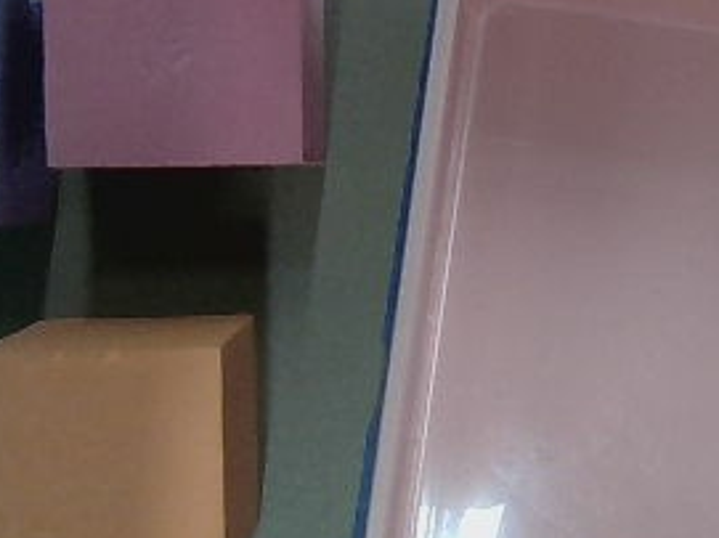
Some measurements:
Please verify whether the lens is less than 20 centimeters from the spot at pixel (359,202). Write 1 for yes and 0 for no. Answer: 0
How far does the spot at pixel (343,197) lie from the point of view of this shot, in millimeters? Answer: The depth is 356 millimeters.
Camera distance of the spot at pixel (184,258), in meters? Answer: The camera is 0.360 meters from the spot at pixel (184,258).
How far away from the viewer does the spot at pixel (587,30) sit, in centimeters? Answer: Estimated at 34.5 centimeters.
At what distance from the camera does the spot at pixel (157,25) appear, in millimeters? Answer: Depth: 297 millimeters.
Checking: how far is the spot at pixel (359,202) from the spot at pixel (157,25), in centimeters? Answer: approx 8.5 centimeters
